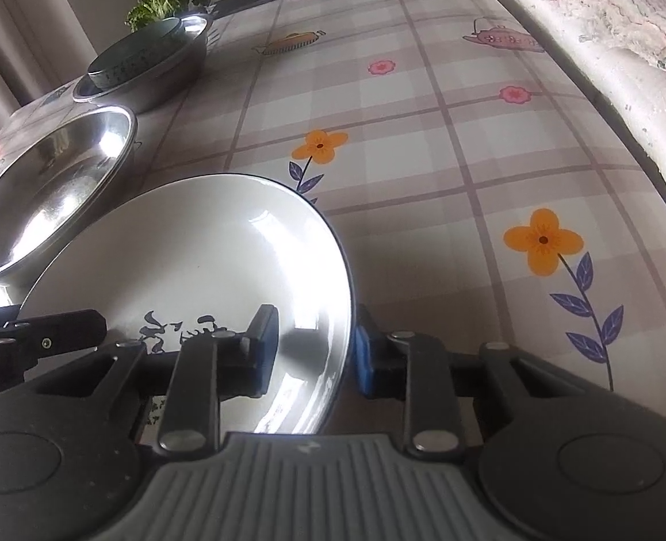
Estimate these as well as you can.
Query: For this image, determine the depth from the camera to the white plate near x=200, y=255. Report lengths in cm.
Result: It's roughly 19.7 cm from the lens.
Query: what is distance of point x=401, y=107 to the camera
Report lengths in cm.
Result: Estimated at 26.7 cm.
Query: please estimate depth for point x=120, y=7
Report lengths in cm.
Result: About 162.9 cm from the camera.
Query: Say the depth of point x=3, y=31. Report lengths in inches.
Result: The depth is 44.5 in.
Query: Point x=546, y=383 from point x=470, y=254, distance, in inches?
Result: 4.5 in or so.
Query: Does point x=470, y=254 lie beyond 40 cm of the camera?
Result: No
